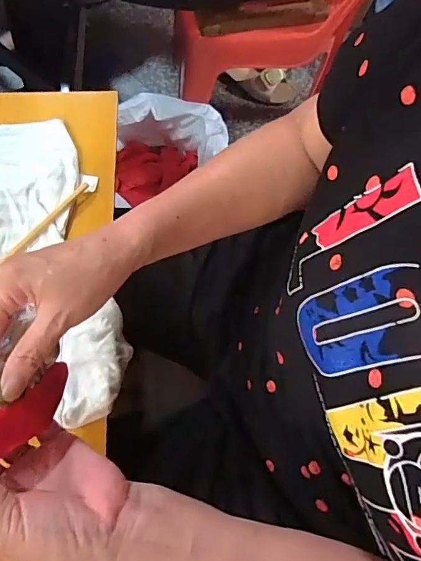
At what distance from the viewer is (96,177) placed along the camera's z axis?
0.450 meters

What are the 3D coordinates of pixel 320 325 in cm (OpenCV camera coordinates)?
(6.4, 2.3, 28.2)

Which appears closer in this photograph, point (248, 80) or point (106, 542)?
point (106, 542)

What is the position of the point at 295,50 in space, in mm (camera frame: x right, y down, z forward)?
(154, -422, 767)

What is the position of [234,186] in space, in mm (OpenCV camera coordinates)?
(18, -78, 347)

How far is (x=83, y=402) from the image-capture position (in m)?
0.400

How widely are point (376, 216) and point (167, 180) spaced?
65.8cm

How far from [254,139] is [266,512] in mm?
320

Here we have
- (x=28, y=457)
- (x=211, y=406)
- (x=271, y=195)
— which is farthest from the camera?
(x=211, y=406)

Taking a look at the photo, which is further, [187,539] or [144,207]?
[144,207]

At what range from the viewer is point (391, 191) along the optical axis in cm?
23.9

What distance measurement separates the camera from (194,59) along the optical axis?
760mm

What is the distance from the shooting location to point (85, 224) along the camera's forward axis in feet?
1.438

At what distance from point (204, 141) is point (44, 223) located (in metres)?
0.416

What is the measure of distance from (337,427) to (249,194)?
17.7cm

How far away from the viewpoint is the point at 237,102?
106.0 cm

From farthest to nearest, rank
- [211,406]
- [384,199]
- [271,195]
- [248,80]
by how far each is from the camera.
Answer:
[248,80] > [211,406] > [271,195] > [384,199]

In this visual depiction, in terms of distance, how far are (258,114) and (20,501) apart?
1005 mm

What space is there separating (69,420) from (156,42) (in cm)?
102.0

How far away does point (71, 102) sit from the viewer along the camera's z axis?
466 millimetres

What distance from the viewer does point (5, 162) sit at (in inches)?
17.24

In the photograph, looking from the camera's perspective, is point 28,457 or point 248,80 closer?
point 28,457

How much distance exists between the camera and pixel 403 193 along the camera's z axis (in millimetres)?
231
